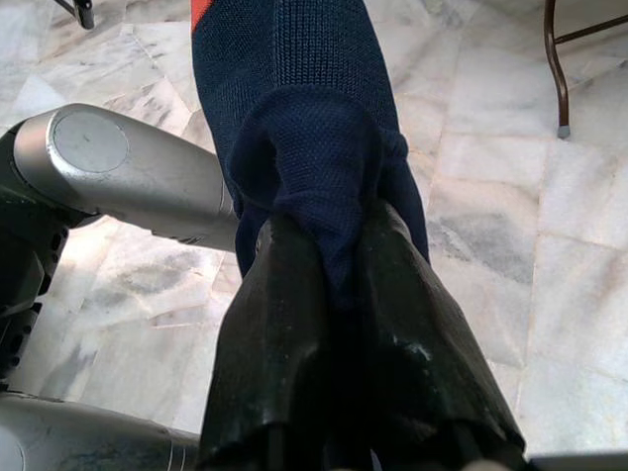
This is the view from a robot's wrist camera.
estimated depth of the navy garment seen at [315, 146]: 8 cm.
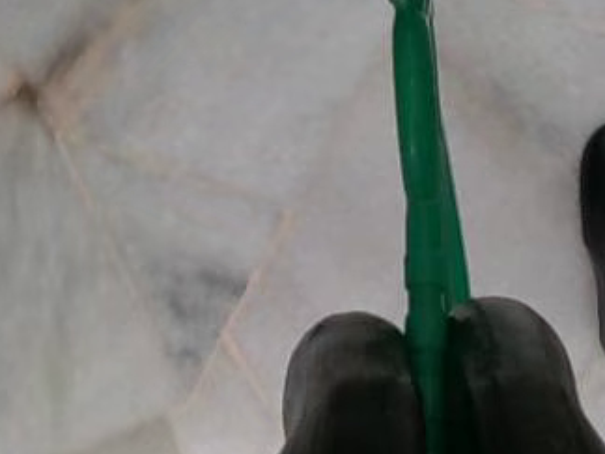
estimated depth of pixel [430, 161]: 10 cm.
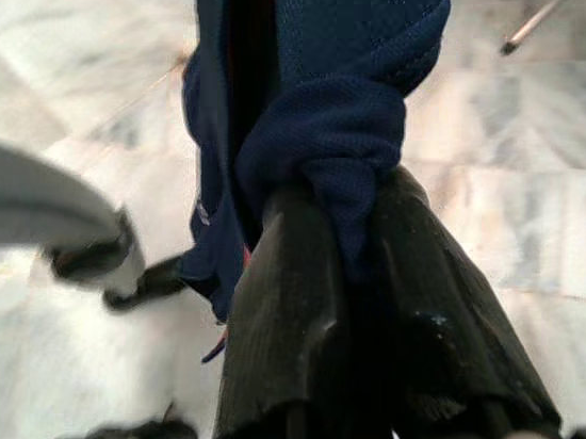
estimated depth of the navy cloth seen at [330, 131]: 7 cm.
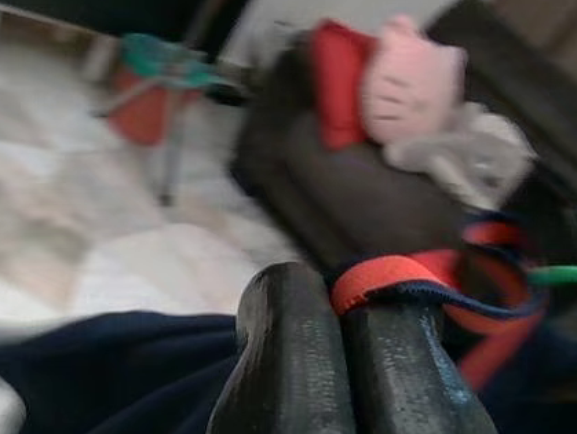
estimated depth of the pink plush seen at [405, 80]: 155 cm.
